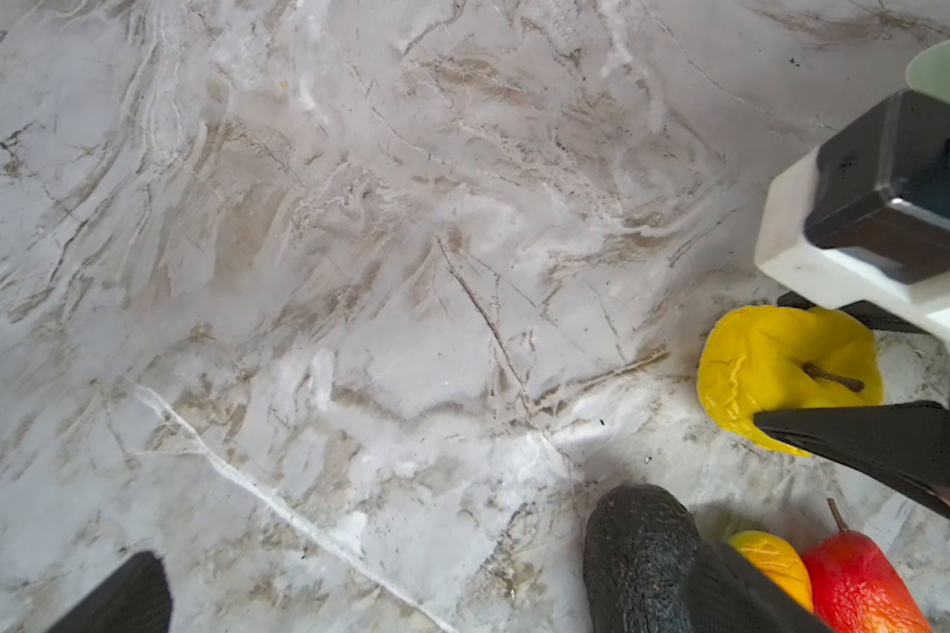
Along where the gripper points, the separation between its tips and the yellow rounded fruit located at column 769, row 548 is 0.099 meters.
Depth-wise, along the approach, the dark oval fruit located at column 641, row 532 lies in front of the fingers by 0.094 meters.
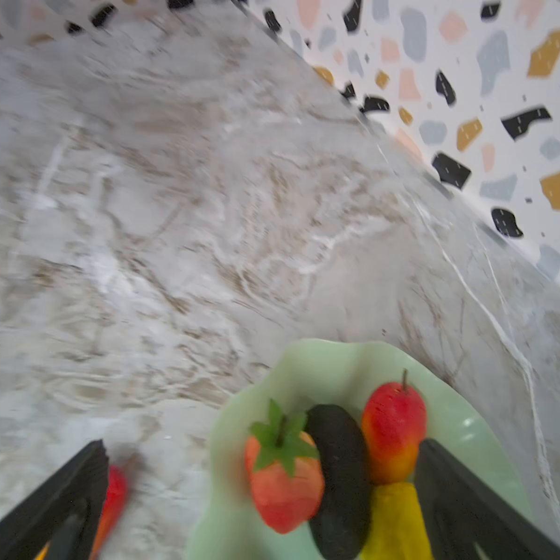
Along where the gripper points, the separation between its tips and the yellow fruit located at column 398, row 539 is 0.041 meters.
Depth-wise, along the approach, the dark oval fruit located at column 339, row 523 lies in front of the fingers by 0.052 meters.
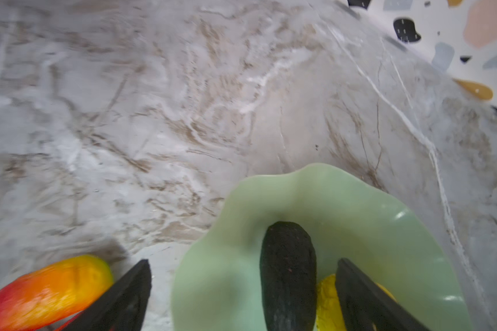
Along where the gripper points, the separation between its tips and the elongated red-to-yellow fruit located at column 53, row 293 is 0.030 meters.
